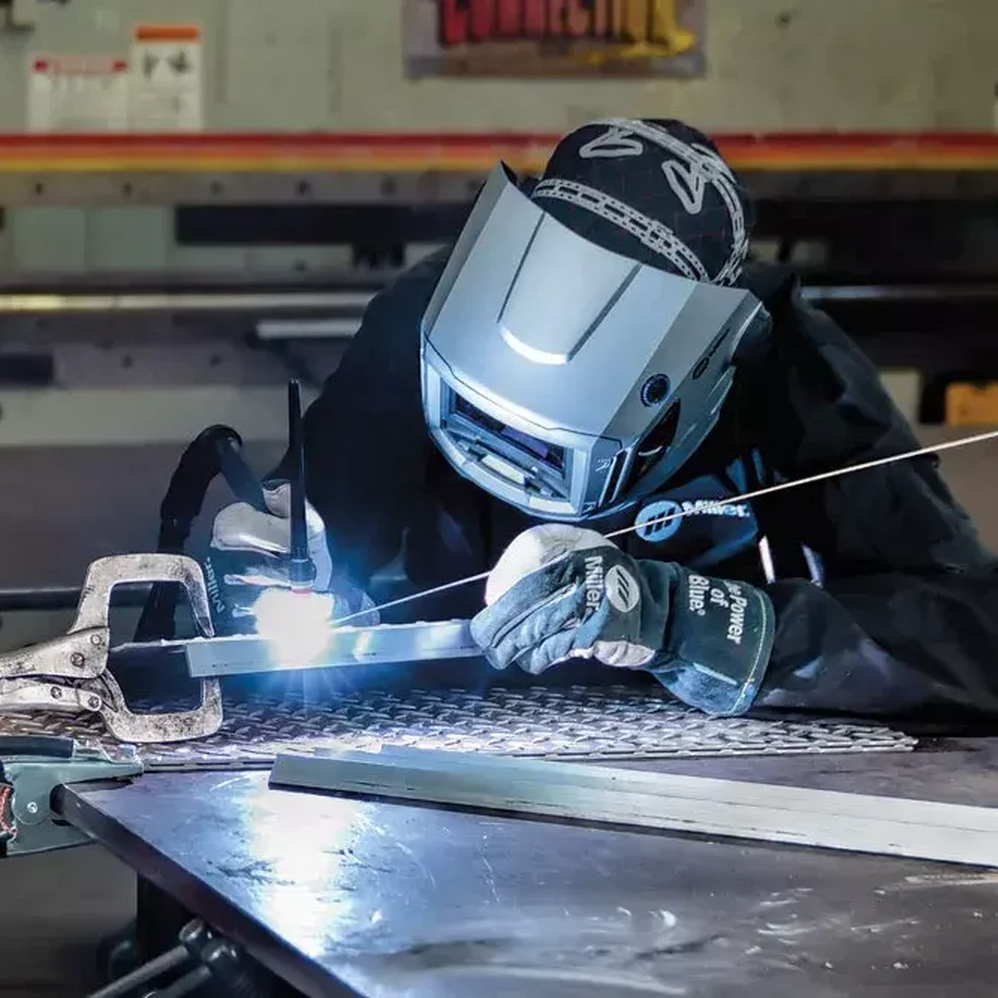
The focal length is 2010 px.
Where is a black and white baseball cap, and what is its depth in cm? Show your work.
Pixel: (651, 196)
Edges: (552, 154), (748, 237)
Size in pixels = √((748 − 552)² + (237 − 154)²) = 213 px
Real size ≈ 17.9 cm
Depth = focal length × real size / size in pixels = 2010 × 17.9 / 213 = 168.9 cm
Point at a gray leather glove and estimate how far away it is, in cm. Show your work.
Pixel: (624, 617)
Edges: (487, 584), (768, 653)
Size in pixels = √((768 − 487)² + (653 − 584)²) = 289 px
Real size ≈ 22.5 cm
Depth = focal length × real size / size in pixels = 2010 × 22.5 / 289 = 156.5 cm
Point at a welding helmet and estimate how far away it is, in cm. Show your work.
Pixel: (591, 320)
Edges: (504, 500), (684, 126)
Size in pixels = √((684 − 504)² + (500 − 126)²) = 415 px
Real size ≈ 34.1 cm
Depth = focal length × real size / size in pixels = 2010 × 34.1 / 415 = 165.2 cm
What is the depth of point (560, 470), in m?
1.653
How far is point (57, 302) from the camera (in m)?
2.281
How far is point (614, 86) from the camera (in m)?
2.310
